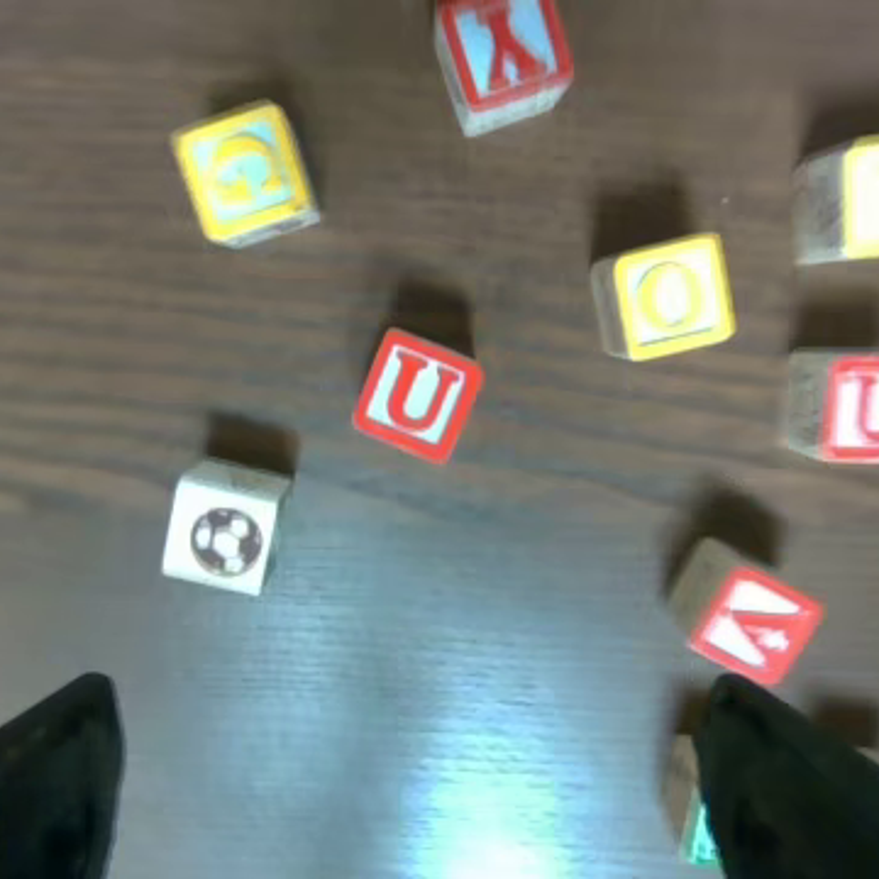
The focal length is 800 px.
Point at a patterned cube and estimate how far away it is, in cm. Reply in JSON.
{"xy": [877, 191], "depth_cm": 21.4}
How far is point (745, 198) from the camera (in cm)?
24.6
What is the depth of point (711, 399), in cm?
25.7
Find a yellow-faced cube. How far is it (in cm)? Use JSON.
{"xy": [660, 284], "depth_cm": 22.1}
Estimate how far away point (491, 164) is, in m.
0.246
